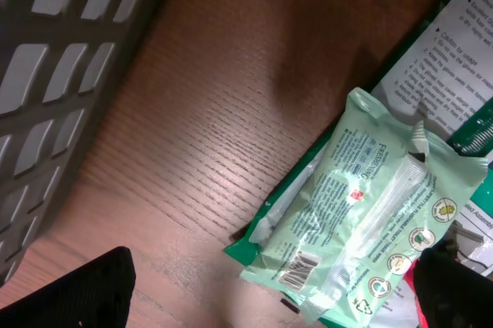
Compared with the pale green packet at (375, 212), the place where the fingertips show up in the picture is lower.
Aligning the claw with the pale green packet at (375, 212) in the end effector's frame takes 0.056 metres to the right and 0.028 metres down.
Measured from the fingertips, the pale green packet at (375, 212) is 0.089 metres away.
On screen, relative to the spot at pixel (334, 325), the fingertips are higher.
